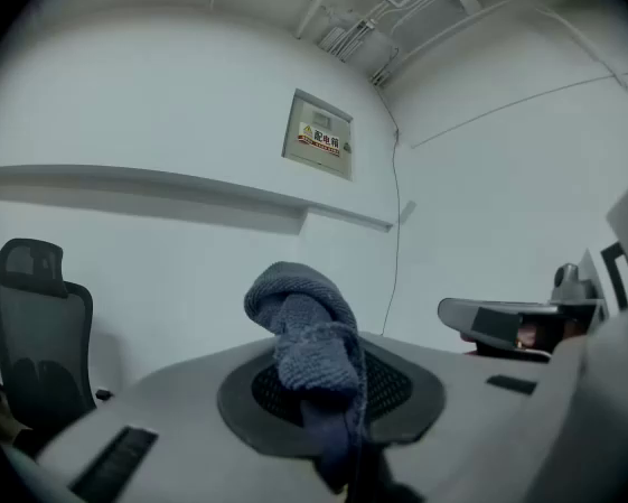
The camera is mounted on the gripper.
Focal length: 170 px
For this image, determine the depth of the point at <186, 147>.
~21.7 inches.
Which is farther out, the point at <367, 288> or the point at <185, 147>?
The point at <367, 288>.
How much extra distance from the camera does the point at <380, 112> have compared with the point at <448, 154>?
~12.7 inches.
I'd like the distance from the camera to the point at <383, 317>.
~44.1 inches.
